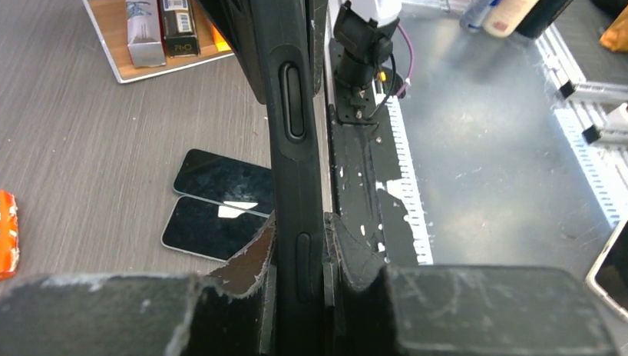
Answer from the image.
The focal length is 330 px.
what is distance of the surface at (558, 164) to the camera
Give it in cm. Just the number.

59.0

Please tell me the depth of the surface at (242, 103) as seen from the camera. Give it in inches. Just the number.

21.0

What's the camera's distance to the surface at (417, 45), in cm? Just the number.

68.0

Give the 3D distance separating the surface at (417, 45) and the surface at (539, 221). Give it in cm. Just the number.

40.2

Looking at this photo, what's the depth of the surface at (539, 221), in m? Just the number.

0.525

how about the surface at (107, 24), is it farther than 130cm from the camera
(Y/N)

N.

